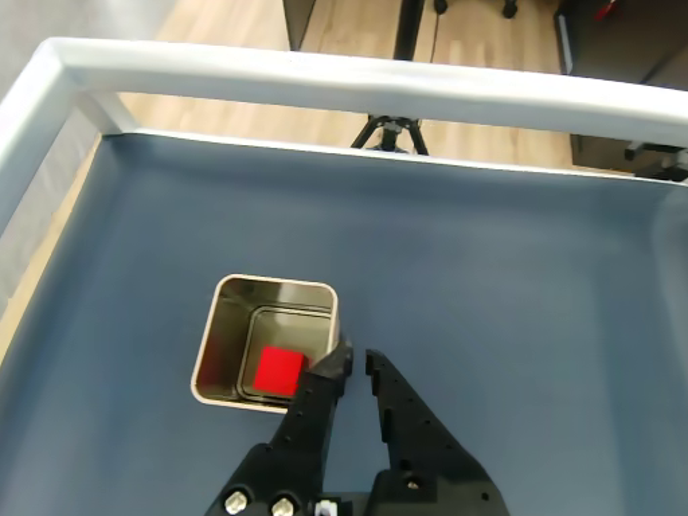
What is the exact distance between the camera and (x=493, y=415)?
0.808ft

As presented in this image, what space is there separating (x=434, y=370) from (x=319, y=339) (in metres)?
0.096

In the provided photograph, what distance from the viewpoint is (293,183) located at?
1.083 feet

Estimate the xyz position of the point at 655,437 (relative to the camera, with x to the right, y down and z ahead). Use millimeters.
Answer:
(233, 135, 239)

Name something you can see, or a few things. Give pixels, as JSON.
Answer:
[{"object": "tin", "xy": [222, 347]}, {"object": "cube", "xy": [278, 370]}]

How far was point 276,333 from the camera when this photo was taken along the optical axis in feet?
0.876

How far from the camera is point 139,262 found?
29.2 cm

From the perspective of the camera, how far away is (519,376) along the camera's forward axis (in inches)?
10.19

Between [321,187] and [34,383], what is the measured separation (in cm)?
28.2

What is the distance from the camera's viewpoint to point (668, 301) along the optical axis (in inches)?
11.00

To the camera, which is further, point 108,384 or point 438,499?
point 108,384

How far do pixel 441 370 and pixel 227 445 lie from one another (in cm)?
17.2

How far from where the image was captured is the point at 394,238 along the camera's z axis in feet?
1.017

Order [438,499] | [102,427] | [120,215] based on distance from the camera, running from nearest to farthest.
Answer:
1. [438,499]
2. [102,427]
3. [120,215]

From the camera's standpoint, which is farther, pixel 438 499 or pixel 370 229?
pixel 370 229

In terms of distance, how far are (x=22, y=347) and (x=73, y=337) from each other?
0.112 ft

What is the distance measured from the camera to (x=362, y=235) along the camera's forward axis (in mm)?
310

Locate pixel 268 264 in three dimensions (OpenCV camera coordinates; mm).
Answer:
(-68, 6, 294)
